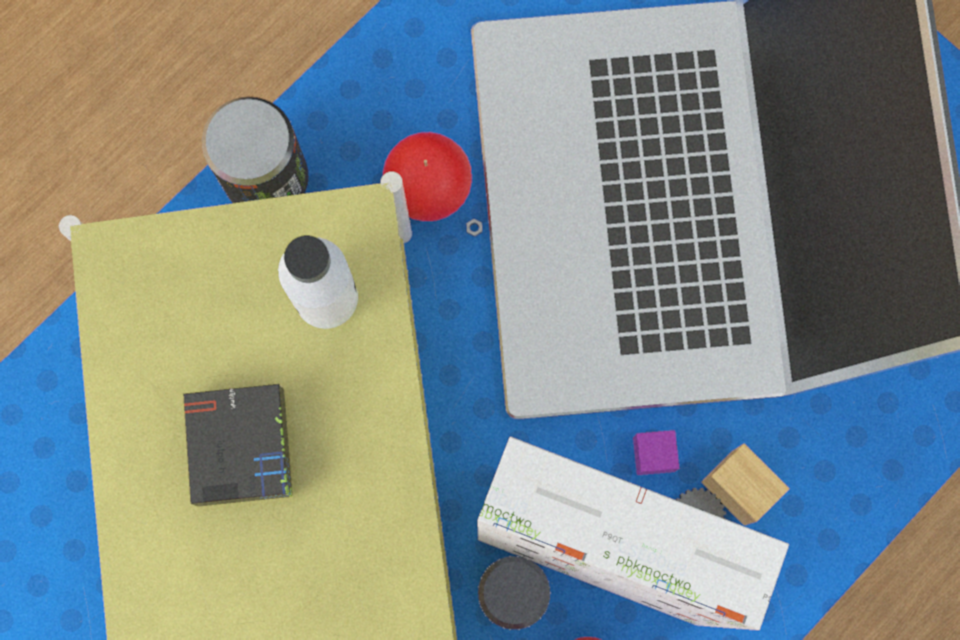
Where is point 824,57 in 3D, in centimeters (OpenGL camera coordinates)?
(27.9, 21.2, -119.5)

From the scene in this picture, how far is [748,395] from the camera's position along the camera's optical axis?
1234 millimetres

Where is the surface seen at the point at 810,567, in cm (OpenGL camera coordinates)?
(27.3, -20.4, -121.9)

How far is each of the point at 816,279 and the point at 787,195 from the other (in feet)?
0.264

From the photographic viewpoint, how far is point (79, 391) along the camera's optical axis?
49.11 inches

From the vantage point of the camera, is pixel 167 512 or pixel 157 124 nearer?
pixel 167 512

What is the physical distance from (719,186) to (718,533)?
41.1 cm

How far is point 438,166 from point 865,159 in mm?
341

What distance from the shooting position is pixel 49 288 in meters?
2.195

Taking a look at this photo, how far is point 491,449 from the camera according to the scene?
4.061 feet

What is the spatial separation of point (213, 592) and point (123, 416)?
14.5cm

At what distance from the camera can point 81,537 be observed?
48.19 inches

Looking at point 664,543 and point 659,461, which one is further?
point 659,461

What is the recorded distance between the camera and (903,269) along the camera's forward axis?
1.112m

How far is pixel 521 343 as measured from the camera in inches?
48.94

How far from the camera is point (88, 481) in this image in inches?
48.54

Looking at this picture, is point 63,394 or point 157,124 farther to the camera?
point 157,124
